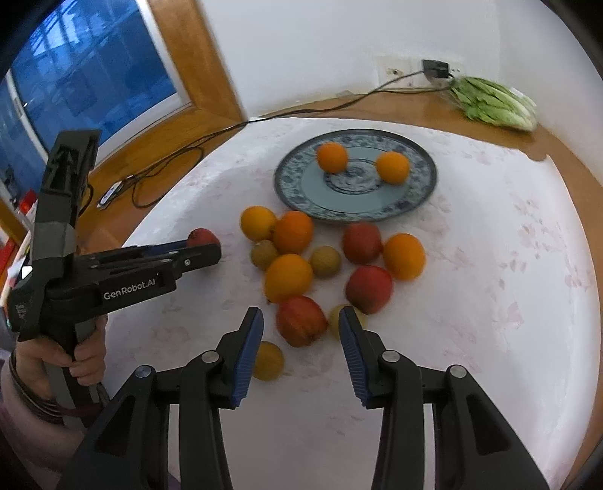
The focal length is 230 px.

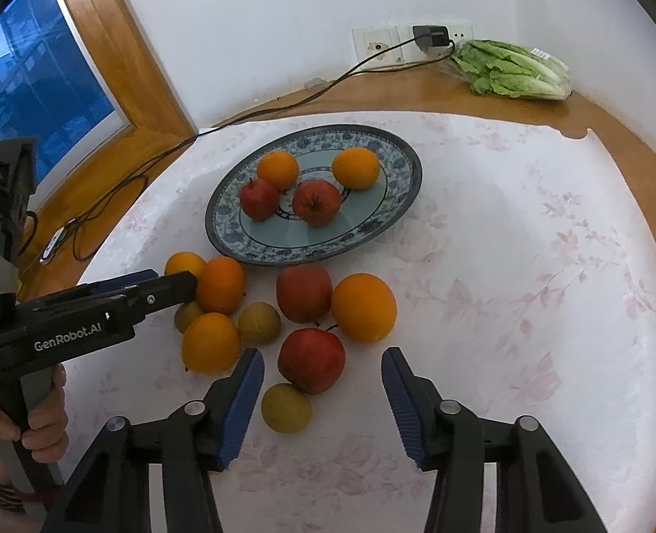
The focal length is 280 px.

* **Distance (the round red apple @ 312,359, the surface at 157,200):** 12.3 inches
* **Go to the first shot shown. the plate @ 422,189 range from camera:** 7.7 inches
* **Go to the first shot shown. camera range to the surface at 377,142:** 10.4 inches
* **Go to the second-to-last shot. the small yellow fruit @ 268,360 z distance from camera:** 5.2 inches
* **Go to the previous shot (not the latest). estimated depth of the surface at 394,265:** 5.9 inches
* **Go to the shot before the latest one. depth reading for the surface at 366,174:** 9.3 inches
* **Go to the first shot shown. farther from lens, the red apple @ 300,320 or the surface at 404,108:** The surface at 404,108
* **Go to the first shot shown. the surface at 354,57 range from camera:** 14.6 inches
